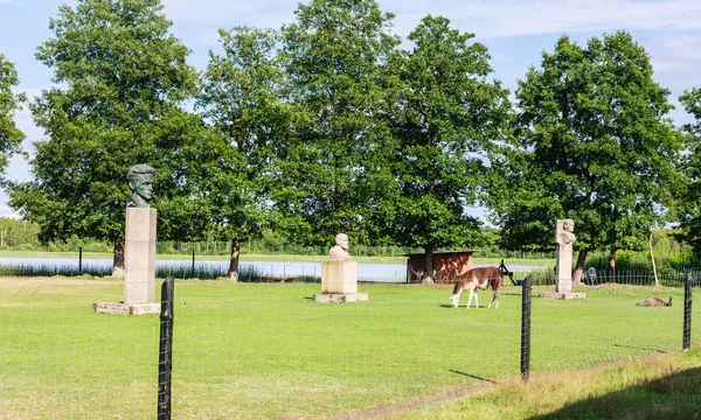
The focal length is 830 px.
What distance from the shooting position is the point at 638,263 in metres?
56.2

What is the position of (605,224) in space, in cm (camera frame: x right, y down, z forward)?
(1438, 82, 4684)

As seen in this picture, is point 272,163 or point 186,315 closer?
point 186,315

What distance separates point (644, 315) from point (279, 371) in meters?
15.4

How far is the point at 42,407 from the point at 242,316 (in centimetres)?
1230

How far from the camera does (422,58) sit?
47.5 metres

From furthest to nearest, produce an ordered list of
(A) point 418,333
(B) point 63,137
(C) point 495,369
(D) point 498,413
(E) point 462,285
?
(B) point 63,137 → (E) point 462,285 → (A) point 418,333 → (C) point 495,369 → (D) point 498,413

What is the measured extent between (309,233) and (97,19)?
1708 centimetres

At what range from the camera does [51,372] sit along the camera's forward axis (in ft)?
38.9

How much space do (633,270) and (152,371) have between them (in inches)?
1896

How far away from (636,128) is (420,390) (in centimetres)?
3926

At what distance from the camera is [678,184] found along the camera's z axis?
48906mm

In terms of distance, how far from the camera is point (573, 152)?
4847cm

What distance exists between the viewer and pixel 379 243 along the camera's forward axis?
4616 centimetres

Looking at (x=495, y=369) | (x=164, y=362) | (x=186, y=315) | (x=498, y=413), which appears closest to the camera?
(x=164, y=362)

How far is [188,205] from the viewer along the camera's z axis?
43812 millimetres

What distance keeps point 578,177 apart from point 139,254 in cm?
3250

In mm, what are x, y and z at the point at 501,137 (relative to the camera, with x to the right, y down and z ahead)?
(8806, -4250, 48406)

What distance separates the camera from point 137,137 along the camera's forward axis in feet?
147

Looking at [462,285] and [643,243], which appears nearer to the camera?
[462,285]

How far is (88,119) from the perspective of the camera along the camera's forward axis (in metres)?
45.3

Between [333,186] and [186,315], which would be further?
[333,186]

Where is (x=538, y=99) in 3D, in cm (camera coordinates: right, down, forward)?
(1124, -662, 4984)
